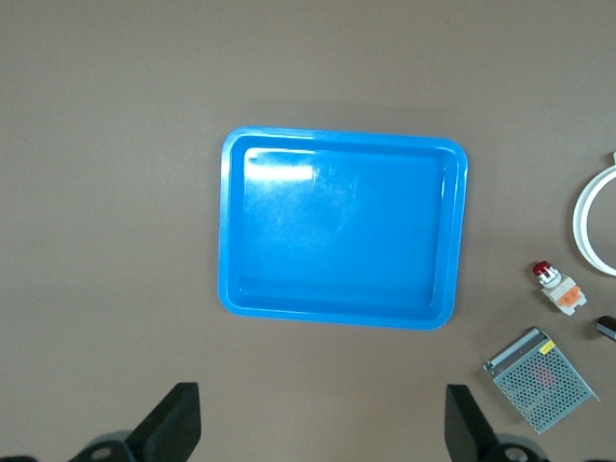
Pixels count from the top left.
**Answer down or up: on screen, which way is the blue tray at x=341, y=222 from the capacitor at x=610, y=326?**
Up

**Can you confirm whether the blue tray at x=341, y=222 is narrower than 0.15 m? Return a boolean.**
False

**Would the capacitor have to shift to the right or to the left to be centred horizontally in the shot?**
Left

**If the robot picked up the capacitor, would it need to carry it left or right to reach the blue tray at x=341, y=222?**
Left

